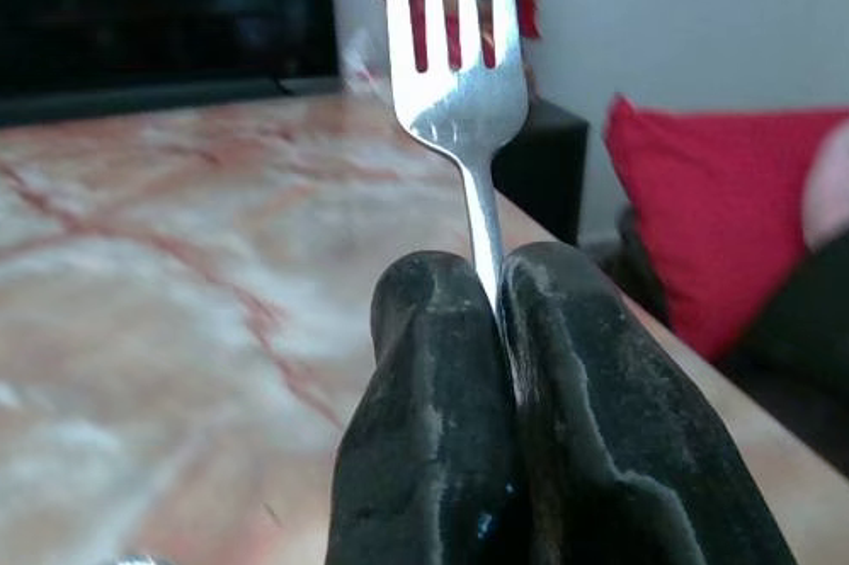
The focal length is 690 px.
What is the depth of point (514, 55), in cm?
11.7
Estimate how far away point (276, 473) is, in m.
0.264
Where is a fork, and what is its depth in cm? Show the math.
Location: (467, 109)
Endpoints: (395, 109), (525, 101)
Size in the image = √((525 − 395)² + (109 − 101)²) = 130 px
Physical size ≈ 2.2 cm
Distance = focal length × physical size ÷ size in the image = 690 × 2.2 ÷ 130 = 11.7 cm
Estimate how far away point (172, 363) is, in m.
0.334
